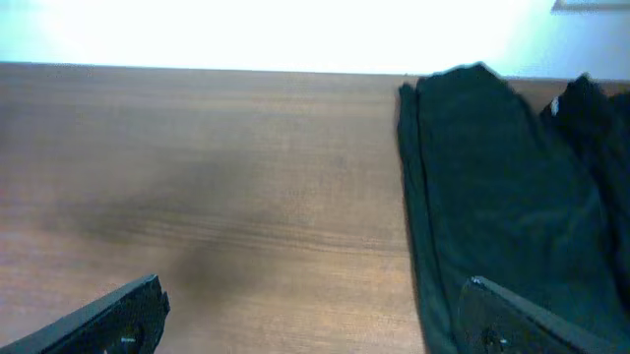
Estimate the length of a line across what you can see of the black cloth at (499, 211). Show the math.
Physical span ≈ 24.3 cm
Edges: (409, 223), (601, 198)
Span in pixels = √((601 − 409)² + (223 − 198)²) = 194 px
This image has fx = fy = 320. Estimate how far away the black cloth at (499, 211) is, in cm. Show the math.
Depth = focal length × physical span ÷ span in pixels = 320 × 24.3 ÷ 194 = 40.1 cm
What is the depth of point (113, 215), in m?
0.44
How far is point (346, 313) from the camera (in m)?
0.34
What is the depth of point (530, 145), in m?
0.48
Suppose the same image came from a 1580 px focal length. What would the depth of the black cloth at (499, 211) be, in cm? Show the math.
Depth = focal length × physical span ÷ span in pixels = 1580 × 24.3 ÷ 194 = 197.9 cm
